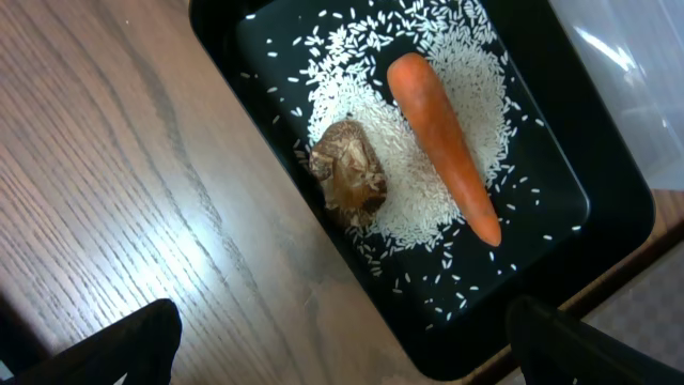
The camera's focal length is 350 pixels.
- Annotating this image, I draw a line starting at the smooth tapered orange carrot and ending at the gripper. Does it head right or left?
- Left.
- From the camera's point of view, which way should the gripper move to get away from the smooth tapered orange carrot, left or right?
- Left.
